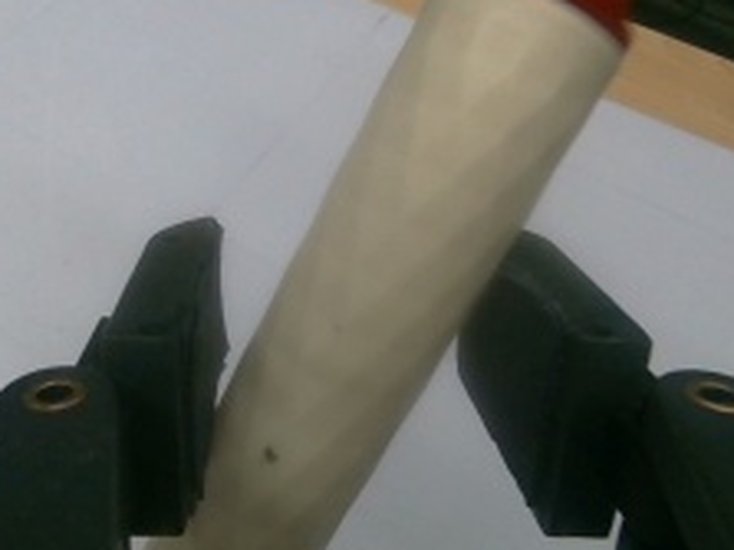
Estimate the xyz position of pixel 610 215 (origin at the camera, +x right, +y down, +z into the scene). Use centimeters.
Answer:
(8.7, -2.2, 27.1)

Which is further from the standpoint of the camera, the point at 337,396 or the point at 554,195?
the point at 554,195

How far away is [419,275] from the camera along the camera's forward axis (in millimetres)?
80

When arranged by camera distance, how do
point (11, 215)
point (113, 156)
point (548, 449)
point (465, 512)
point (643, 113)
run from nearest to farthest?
point (548, 449), point (465, 512), point (11, 215), point (113, 156), point (643, 113)

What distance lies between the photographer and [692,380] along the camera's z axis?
0.255ft

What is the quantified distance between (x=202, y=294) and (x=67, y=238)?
157mm

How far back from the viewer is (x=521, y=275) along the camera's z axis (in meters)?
0.090

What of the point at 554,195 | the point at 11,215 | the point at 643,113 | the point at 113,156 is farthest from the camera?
the point at 643,113

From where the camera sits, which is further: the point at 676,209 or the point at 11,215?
the point at 676,209

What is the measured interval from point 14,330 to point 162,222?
59 millimetres

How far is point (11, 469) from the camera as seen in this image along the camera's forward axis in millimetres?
59

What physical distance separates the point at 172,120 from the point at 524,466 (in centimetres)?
21.2

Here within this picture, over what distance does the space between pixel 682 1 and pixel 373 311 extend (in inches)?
71.80

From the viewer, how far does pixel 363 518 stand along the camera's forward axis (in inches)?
7.47

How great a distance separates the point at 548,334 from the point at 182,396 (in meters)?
0.041

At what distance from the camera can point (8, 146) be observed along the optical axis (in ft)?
0.780

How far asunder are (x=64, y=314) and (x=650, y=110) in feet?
0.884

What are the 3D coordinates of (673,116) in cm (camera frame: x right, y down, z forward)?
(13.7, -7.2, 33.8)

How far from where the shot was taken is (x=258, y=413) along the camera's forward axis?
0.087 meters

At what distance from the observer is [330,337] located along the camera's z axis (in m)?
0.083

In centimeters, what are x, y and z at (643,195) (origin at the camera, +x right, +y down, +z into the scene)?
(10.2, -3.0, 28.0)

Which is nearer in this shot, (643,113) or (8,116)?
(8,116)

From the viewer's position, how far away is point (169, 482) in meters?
0.078
